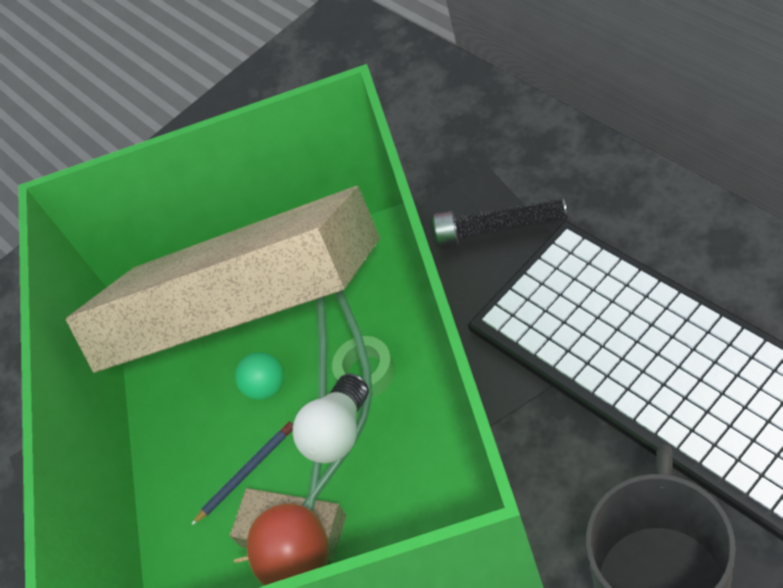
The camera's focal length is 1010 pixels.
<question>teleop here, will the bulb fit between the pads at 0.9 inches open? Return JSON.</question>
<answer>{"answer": false}</answer>
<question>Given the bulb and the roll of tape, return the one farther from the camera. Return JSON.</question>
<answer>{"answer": "roll of tape"}</answer>
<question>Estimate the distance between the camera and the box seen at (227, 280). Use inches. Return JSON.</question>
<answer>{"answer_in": 28.2}</answer>
